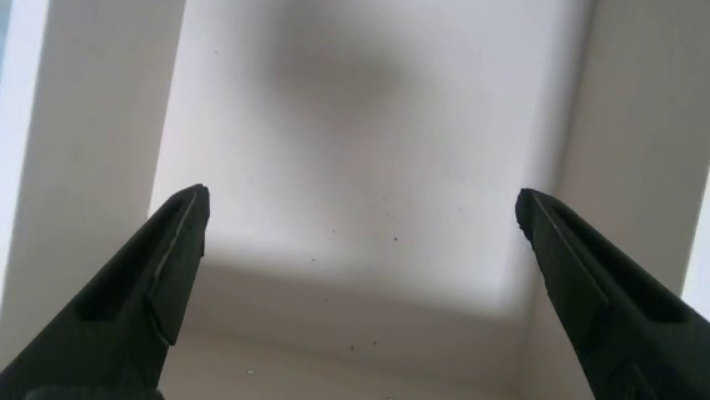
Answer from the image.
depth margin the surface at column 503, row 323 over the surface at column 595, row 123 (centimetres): 4.6
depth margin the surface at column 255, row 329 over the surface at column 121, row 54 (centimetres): 7.9
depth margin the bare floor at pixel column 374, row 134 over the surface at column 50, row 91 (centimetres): 14.6
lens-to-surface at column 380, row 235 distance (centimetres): 34.2
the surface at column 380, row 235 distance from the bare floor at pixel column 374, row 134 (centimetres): 8.5
